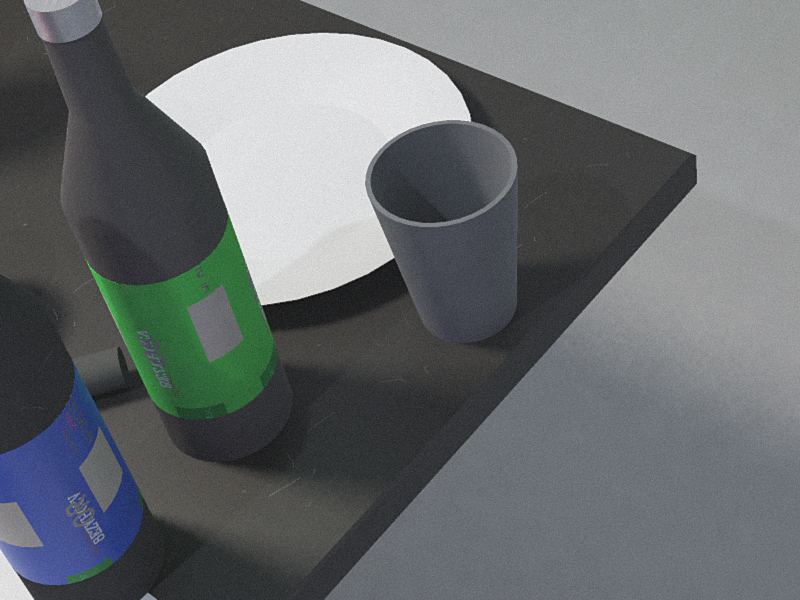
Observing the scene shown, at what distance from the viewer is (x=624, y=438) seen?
6.160ft

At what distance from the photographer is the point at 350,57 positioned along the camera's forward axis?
1055 mm

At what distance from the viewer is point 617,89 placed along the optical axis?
2.31 metres

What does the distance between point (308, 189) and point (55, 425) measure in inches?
13.22

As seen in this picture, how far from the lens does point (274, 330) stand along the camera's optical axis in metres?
0.92

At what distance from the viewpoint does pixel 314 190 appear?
989 millimetres

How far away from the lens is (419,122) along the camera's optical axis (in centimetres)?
100.5

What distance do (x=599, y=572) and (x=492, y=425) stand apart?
0.26 m

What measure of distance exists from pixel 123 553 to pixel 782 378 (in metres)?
1.28

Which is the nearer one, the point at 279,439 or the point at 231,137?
the point at 279,439

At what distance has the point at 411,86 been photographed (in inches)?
40.33

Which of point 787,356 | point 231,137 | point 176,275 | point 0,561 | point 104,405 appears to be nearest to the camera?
point 176,275

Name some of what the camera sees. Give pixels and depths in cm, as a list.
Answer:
- cup (458, 253): 81.5 cm

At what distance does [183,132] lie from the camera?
2.417 ft

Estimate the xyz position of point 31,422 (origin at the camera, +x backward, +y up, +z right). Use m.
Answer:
(-0.684, -0.056, -0.167)

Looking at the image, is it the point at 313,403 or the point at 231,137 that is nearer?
the point at 313,403

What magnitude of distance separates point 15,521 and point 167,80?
0.43 metres

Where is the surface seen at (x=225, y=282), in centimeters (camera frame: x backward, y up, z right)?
(-77.2, 0.9, -8.9)
